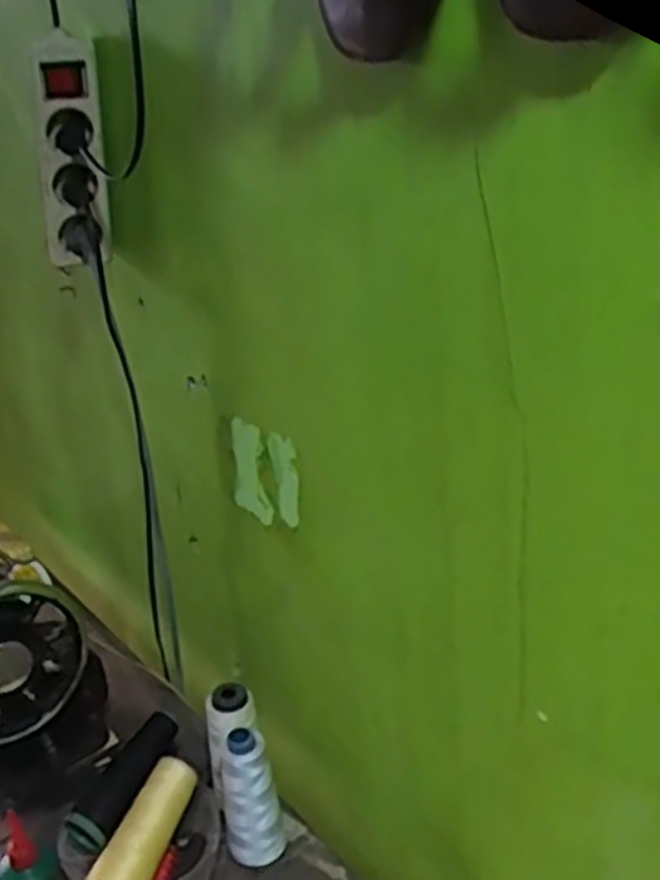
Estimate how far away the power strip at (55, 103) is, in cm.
75.6
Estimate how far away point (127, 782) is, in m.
0.689
